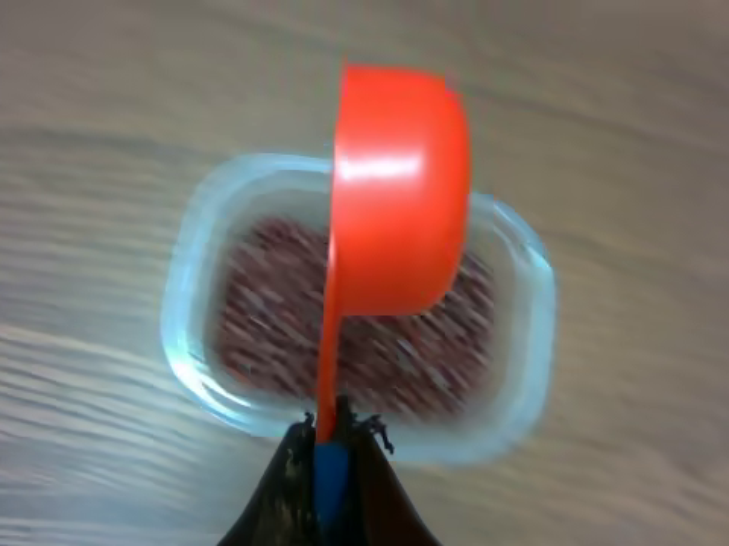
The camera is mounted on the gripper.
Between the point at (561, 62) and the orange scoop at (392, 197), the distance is 0.291 meters.
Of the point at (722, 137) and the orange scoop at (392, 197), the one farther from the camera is the point at (722, 137).
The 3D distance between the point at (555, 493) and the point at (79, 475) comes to 0.251 meters.
